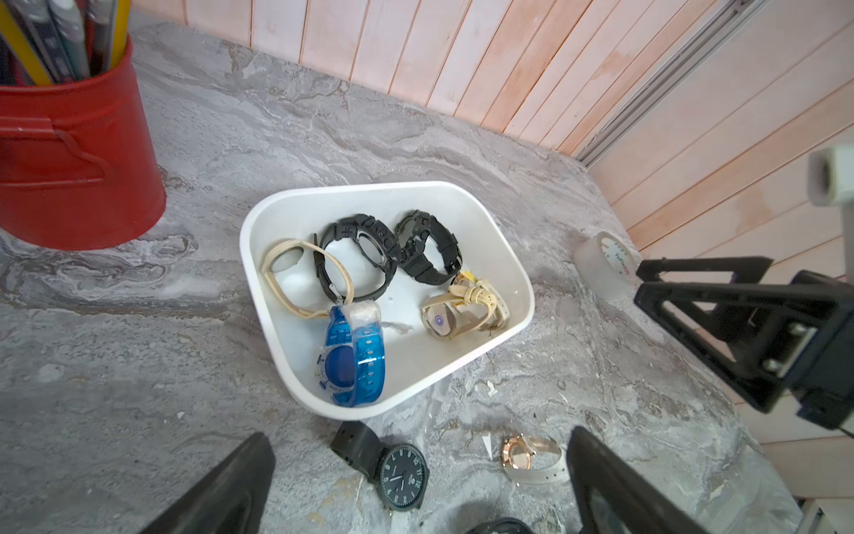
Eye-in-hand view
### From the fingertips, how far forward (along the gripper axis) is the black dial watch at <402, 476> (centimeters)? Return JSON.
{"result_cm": 6.9}

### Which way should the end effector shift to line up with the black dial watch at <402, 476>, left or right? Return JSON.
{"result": "left"}

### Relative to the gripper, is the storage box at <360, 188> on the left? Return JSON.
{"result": true}

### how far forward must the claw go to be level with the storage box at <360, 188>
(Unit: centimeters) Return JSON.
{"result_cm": 19.8}

